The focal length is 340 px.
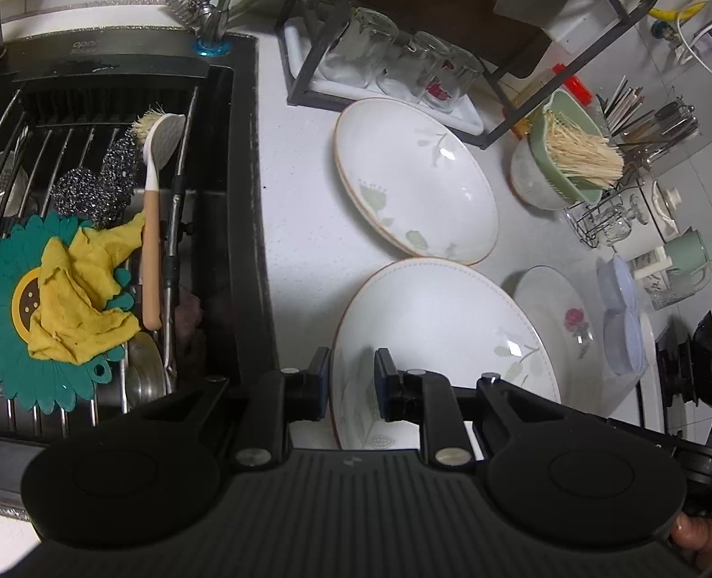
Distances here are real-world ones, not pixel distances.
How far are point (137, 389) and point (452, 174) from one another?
0.362 meters

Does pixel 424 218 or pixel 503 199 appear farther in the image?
pixel 503 199

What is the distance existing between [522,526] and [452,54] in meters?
0.447

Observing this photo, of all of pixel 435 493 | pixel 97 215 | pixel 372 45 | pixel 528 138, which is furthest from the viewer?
pixel 528 138

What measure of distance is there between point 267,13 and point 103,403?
46.5 centimetres

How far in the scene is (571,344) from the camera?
1.182 ft

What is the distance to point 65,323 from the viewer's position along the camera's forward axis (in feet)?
0.612

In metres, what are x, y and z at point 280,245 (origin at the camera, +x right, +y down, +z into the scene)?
(-0.053, -0.031, 0.234)

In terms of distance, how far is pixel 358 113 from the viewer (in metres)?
0.277

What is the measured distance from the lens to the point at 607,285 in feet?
1.557

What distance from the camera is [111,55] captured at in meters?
0.209

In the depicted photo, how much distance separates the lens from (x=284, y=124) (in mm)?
274

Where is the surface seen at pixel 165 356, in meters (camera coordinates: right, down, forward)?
(-0.130, 0.047, 0.203)

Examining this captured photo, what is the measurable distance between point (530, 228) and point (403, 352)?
320mm

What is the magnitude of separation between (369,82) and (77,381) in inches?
16.55

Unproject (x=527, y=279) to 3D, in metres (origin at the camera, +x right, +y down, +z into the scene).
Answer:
(0.178, -0.008, 0.319)

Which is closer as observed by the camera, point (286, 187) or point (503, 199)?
point (286, 187)

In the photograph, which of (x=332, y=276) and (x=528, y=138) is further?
(x=528, y=138)

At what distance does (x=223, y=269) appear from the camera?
0.217 metres

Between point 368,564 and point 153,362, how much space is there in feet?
0.763

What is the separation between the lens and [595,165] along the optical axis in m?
0.344

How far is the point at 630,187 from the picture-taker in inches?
22.27

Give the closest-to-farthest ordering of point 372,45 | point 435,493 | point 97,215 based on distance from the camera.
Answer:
point 435,493 < point 97,215 < point 372,45
